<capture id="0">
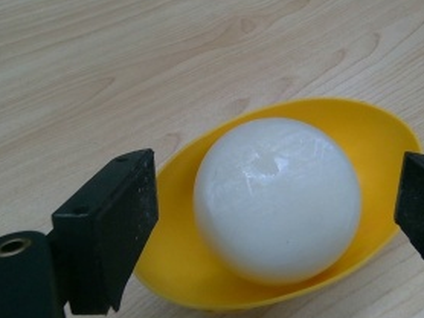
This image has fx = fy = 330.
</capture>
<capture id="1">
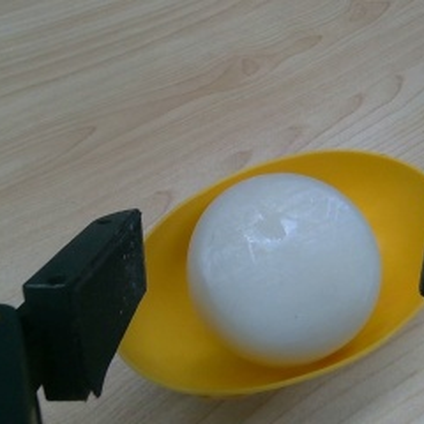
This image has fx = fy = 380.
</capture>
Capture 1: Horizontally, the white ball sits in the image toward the right.
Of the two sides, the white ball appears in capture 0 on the right.
